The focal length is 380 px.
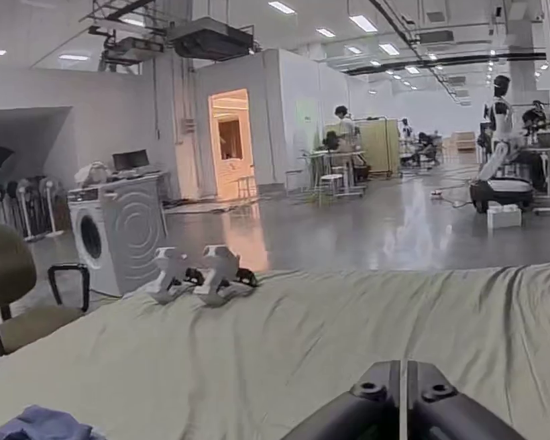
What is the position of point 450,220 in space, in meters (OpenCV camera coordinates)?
(1.887, 0.010, 3.831)

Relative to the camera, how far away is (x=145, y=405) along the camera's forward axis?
708mm

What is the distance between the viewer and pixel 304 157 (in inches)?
300.73

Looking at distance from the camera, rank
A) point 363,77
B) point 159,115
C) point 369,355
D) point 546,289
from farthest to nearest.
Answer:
point 159,115 → point 363,77 → point 546,289 → point 369,355

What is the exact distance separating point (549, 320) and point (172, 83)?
26.687 ft

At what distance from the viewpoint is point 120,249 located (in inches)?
110.61

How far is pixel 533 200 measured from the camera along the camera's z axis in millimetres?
3399

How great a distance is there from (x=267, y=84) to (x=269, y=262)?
194.41 inches

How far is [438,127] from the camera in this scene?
6621 millimetres

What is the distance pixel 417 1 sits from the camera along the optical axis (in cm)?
667.5

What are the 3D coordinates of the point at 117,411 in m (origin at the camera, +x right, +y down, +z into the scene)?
(-0.344, 0.374, 0.696)

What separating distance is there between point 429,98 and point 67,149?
22.966 feet

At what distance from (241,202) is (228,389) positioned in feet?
21.140

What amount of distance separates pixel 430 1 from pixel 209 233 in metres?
6.210

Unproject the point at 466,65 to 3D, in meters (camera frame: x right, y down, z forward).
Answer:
(3.480, -3.004, 6.201)

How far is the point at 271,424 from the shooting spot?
1.972ft

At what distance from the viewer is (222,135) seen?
8.214m

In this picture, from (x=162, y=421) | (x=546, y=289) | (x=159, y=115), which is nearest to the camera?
(x=162, y=421)

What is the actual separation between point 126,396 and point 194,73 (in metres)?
8.347

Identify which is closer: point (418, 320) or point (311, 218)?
point (418, 320)

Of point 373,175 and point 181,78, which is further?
point 181,78

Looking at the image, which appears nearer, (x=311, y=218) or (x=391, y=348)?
(x=391, y=348)

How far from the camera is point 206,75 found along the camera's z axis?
8053 millimetres
